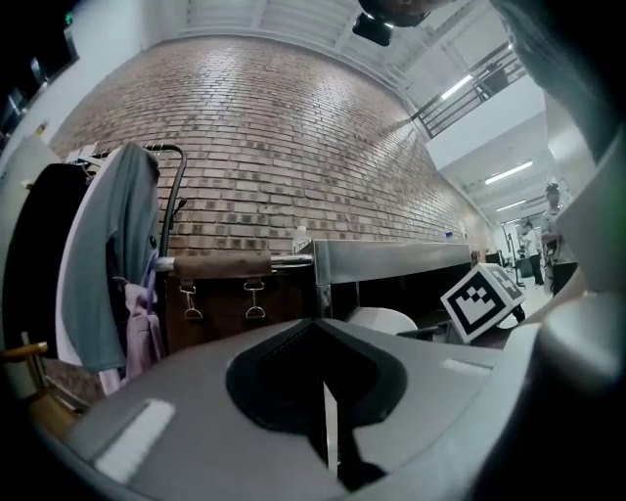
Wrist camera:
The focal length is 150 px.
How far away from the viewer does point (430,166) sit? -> about 1.866 meters
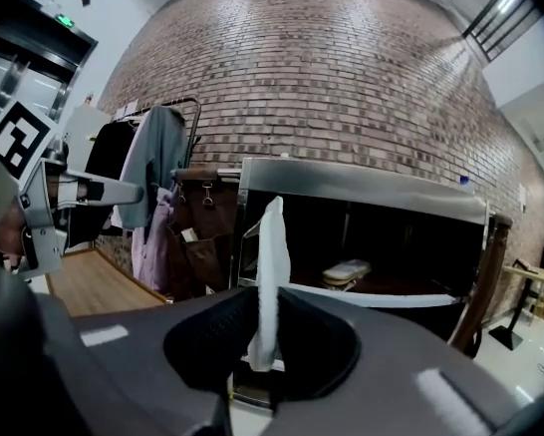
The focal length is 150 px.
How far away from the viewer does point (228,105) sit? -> about 0.818 meters
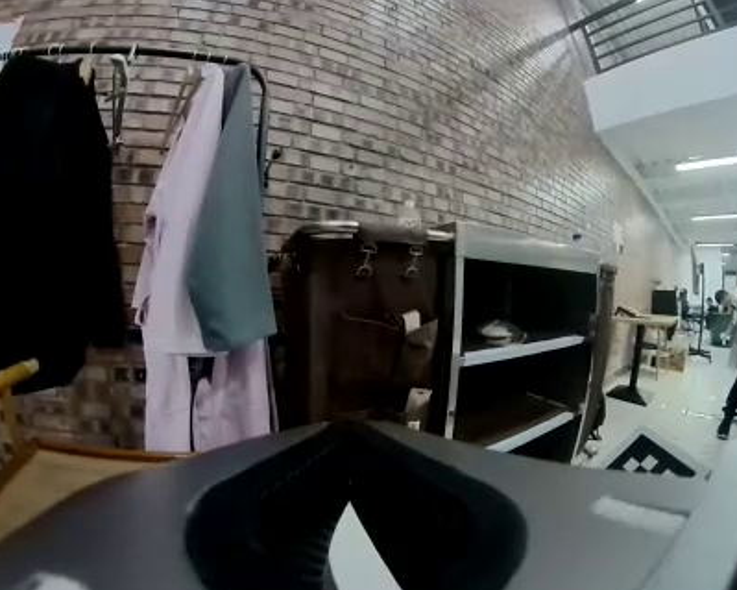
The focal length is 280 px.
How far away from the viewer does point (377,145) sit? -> about 1.014 meters
